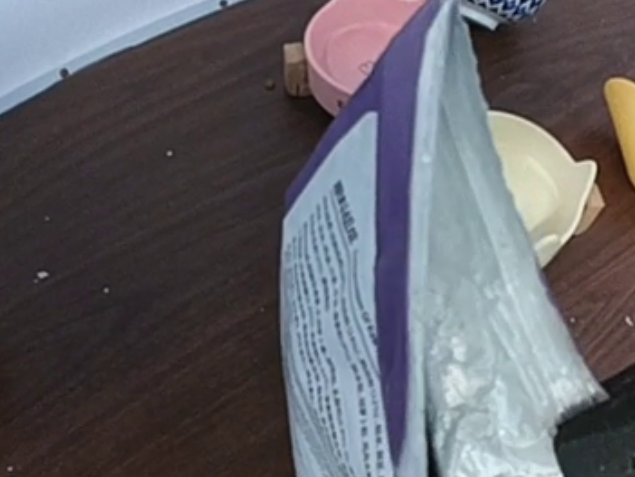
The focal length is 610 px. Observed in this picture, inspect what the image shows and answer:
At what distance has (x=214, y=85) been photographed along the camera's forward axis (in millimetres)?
516

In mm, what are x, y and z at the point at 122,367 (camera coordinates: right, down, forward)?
(-135, 86, 398)

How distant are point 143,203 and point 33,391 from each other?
16.2cm

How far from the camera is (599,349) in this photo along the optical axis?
40.7 cm

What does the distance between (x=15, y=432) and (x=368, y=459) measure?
1.158 ft

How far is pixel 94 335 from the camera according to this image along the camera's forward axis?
40.8 centimetres

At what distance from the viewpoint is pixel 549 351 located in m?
0.12

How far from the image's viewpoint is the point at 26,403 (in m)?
0.38

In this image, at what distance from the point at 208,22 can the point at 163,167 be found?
170 mm

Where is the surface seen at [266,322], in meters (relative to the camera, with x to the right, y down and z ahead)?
(-0.035, 0.057, 0.416)

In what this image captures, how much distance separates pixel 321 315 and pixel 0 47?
1.615 feet

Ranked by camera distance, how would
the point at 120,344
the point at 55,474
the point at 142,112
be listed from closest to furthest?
the point at 55,474 < the point at 120,344 < the point at 142,112

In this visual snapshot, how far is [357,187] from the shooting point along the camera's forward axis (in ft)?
0.43

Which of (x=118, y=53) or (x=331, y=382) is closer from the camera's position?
(x=331, y=382)

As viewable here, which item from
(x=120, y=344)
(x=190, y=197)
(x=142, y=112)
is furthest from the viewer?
(x=142, y=112)

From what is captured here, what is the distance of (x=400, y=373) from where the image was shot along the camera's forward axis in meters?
0.10

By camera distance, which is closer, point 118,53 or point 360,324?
point 360,324

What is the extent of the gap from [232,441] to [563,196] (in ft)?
0.96

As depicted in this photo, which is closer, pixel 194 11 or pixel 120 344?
pixel 120 344

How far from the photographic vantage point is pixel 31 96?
51.9 centimetres

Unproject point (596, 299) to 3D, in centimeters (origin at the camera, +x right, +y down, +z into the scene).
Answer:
(21.1, 4.6, 42.7)

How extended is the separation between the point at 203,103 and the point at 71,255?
0.17m

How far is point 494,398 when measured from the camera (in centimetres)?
11.4
